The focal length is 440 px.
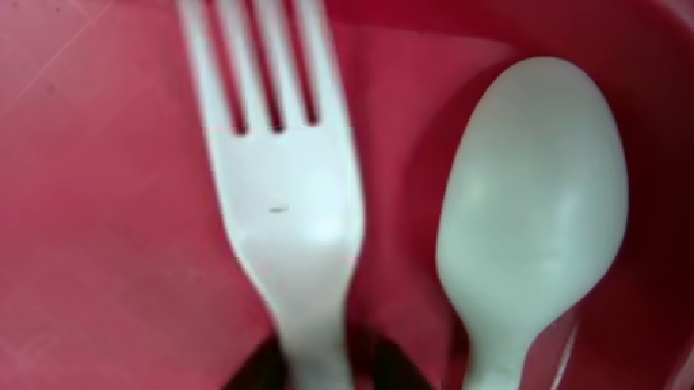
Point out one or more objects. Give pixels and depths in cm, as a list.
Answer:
- white spoon (529,211): 7.4 cm
- white fork (285,211): 7.8 cm

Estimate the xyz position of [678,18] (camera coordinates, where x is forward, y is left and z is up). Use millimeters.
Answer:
(62, -45, 24)

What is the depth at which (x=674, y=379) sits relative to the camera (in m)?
0.085

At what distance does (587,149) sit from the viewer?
0.236ft

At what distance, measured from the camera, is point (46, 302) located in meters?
0.089

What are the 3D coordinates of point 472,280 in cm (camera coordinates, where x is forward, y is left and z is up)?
(8.0, -2.2, -1.5)

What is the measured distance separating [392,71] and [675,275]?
64mm

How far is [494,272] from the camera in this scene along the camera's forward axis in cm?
7.8

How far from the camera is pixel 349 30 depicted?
0.073 m

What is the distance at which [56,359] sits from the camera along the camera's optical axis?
3.69 inches

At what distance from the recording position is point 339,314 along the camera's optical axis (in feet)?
0.275

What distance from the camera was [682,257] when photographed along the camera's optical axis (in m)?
0.080

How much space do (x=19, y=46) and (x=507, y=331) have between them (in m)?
0.101

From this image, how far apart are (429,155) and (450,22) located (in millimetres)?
24
